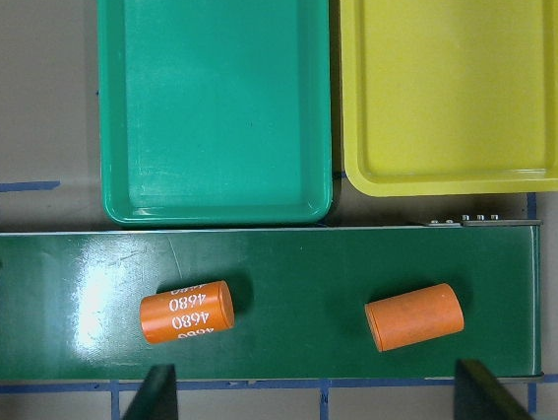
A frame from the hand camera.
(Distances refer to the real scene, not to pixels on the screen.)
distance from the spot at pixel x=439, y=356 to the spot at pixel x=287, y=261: 17.7 cm
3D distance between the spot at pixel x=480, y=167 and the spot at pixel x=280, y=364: 30.6 cm
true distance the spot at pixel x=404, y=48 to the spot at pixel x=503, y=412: 46.5 cm
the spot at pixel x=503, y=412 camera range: 11.4 cm
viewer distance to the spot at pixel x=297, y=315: 45.8 cm
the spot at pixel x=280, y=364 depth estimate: 45.9 cm
